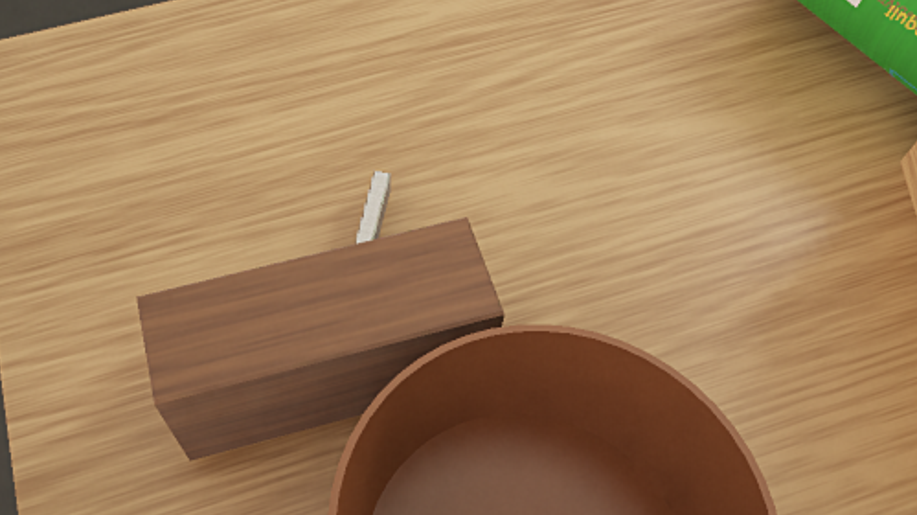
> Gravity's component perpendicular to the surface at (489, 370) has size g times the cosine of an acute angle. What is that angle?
Roughly 85°.
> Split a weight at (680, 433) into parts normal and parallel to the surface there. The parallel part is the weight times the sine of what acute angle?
Roughly 85°.
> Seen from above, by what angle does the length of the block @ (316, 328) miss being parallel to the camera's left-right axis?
Roughly 18°.
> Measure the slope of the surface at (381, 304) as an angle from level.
Roughly 0°.
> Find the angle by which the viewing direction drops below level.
Roughly 59°.
